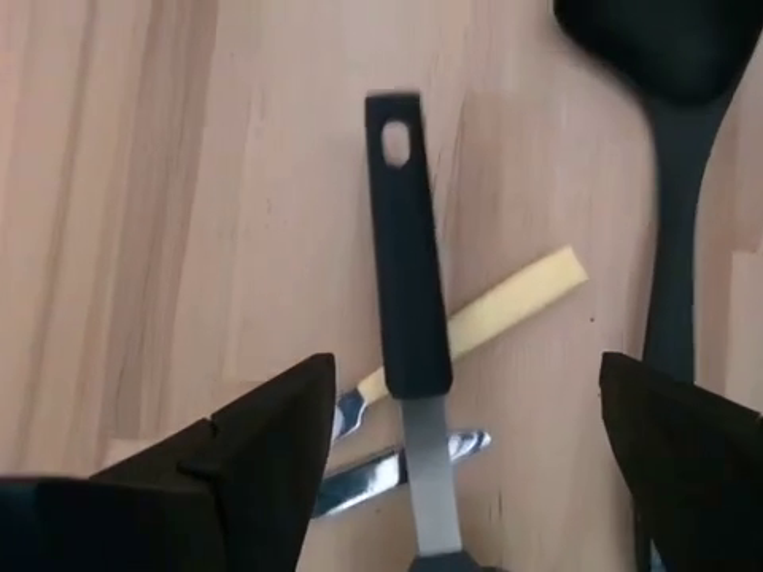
Operator: A curtain drawn across the picture starting from the right side would cover which first, the black-handled utensil seen at (410, 299) or the black utensil seen at (676, 45)?
Robot: The black utensil.
Operator: Would the black utensil seen at (676, 45) survive a crop that discards the right half of the image?
Robot: No.
